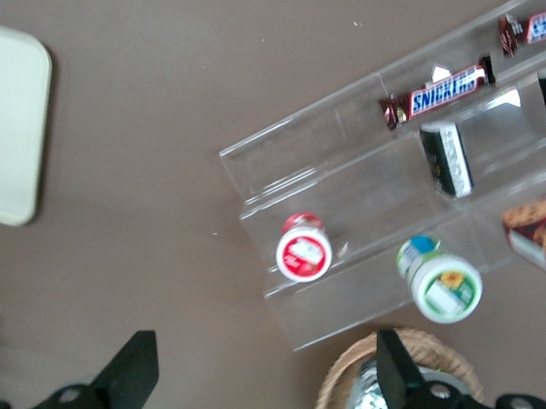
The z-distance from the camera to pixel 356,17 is 48.2cm.
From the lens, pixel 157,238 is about 56.7cm away.
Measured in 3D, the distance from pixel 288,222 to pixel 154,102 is 25.8cm.
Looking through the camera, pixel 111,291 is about 59.1cm away.
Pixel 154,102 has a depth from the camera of 52.4cm.
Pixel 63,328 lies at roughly 61.0cm from the camera.
